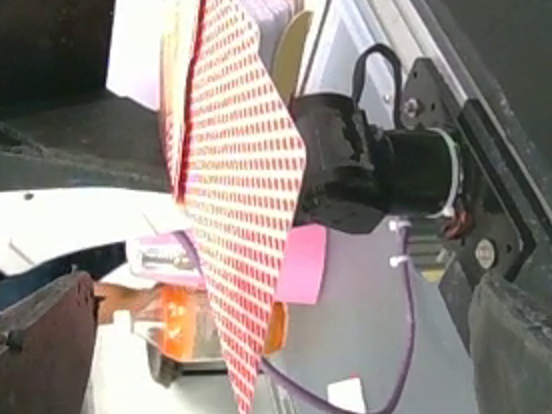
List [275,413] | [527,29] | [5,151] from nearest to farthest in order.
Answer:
1. [5,151]
2. [527,29]
3. [275,413]

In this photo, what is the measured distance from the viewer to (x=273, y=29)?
166 mm

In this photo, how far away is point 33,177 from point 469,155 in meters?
0.372

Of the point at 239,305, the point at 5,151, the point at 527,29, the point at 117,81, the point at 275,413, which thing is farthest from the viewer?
the point at 275,413

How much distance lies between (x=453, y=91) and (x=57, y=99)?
1.251 feet

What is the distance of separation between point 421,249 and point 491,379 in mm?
498

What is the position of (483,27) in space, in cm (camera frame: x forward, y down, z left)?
(53.5, -12.4, -14.3)

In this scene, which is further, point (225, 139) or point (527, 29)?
point (527, 29)

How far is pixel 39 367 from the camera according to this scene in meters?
0.117

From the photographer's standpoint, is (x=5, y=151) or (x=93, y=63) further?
(x=93, y=63)

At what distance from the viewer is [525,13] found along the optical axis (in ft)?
1.598

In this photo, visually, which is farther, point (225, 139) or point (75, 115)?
point (75, 115)

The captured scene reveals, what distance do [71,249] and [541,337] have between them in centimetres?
44.7

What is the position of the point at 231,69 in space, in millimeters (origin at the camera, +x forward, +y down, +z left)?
(175, -31, 10)

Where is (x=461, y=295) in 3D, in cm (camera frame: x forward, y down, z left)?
(56.6, 6.3, -13.3)

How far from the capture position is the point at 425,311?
0.624 m

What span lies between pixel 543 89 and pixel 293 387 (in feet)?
0.790

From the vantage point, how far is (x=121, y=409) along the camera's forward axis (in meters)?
2.423

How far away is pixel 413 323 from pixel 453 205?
0.400 ft

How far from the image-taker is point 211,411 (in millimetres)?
2450

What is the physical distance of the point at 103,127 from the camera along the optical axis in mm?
248

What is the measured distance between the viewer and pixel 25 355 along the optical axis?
0.111m

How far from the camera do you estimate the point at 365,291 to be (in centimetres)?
73.8
